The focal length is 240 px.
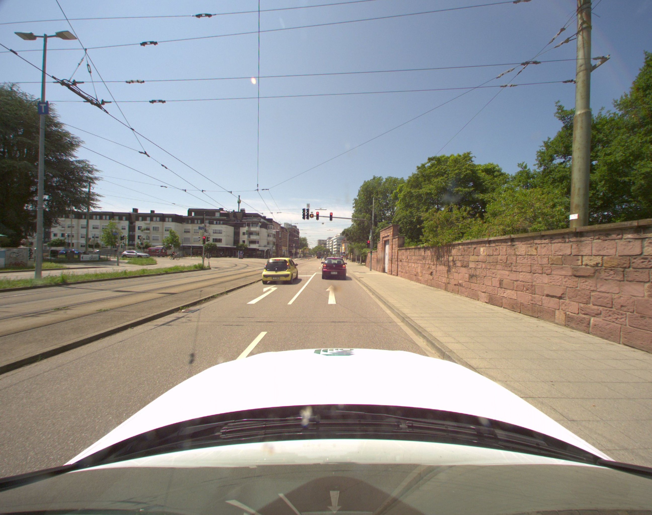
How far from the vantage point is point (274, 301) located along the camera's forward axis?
27.1 feet

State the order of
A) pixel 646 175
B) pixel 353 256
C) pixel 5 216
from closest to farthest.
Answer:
pixel 646 175 < pixel 5 216 < pixel 353 256

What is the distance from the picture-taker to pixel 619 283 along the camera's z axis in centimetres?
395

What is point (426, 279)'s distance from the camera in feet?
39.3

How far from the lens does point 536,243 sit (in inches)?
219

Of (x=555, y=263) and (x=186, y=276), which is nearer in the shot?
(x=555, y=263)

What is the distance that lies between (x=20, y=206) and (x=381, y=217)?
1736 inches

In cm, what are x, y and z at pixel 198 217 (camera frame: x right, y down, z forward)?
(-4058, -1162, 7521)

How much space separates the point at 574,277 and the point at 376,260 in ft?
68.5

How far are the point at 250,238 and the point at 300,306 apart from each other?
77.1m

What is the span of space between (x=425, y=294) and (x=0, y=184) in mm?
41997

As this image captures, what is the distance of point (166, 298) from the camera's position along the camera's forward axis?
8.33 m

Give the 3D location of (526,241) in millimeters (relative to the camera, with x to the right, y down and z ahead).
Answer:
(4722, -341, 5870)

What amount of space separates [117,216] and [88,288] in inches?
3270

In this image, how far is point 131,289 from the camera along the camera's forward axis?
9979 millimetres

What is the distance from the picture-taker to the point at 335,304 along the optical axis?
7.76 m

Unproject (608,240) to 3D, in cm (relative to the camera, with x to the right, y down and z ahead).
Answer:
(471, -26, 413)

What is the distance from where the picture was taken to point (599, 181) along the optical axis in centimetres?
1751

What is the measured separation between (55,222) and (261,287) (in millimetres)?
36139

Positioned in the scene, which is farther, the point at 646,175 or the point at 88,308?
the point at 646,175

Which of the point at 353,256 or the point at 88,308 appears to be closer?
the point at 88,308

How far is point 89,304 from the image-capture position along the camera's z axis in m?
7.11

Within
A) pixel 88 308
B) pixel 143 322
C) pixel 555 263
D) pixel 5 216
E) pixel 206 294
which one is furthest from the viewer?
pixel 5 216
